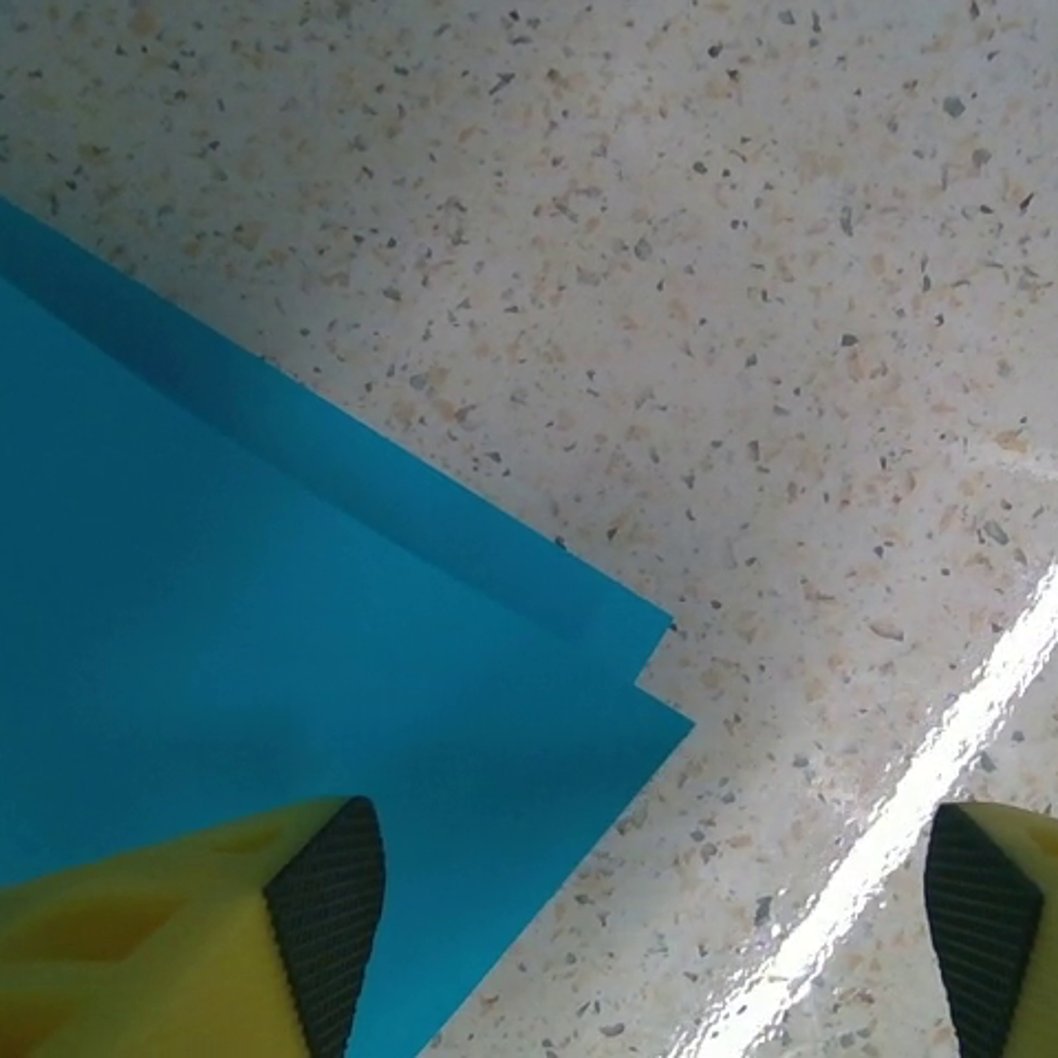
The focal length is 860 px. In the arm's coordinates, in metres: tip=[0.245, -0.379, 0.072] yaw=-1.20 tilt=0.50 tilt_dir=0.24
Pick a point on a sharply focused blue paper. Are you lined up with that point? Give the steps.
Sharply focused blue paper: at (349, 463)
Where the gripper would land: (631, 734)
Offset right in the image ~ -0.048 m
Offset up in the image ~ 0.047 m
Image right, in the arm's axes = (cos(yaw), sin(yaw)) = (cos(-1.20), sin(-1.20)) = (0.362, -0.932)
Image up, in the arm's axes = (-sin(yaw), cos(yaw)) = (0.932, 0.362)
Move = offset right * image right + offset up * image up = -0.048 * (0.362, -0.932) + 0.047 * (0.932, 0.362) = (0.026, 0.062) m
Target = tip + move = (0.245, -0.379) + (0.026, 0.062) = (0.271, -0.317) m
Length of the move = sqrt(0.026**2 + 0.062**2) = 0.067 m
Lined up (within 0.02 m)? 0.067 >= 0.02, so no
